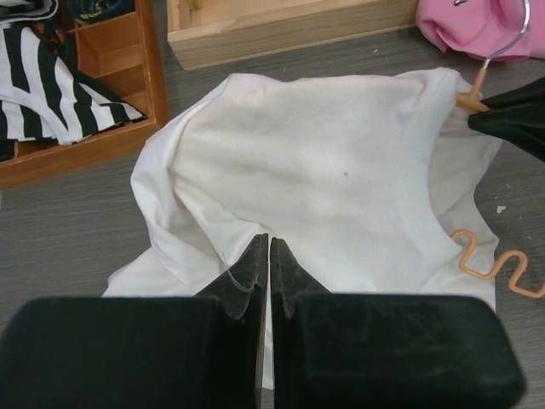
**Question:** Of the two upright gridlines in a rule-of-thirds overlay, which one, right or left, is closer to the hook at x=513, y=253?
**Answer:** right

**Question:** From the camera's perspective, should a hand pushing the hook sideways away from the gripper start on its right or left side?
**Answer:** left

